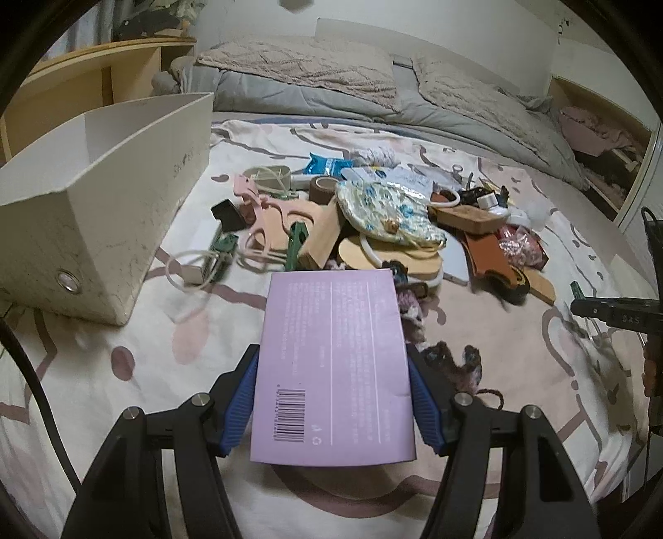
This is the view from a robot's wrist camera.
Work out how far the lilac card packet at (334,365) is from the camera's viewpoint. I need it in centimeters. 10.0
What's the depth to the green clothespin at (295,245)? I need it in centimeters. 18.7
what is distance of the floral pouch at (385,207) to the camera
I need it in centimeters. 23.5
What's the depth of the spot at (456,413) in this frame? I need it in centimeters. 6.8
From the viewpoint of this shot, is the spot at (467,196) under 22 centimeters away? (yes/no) no
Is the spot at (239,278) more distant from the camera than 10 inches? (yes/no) no
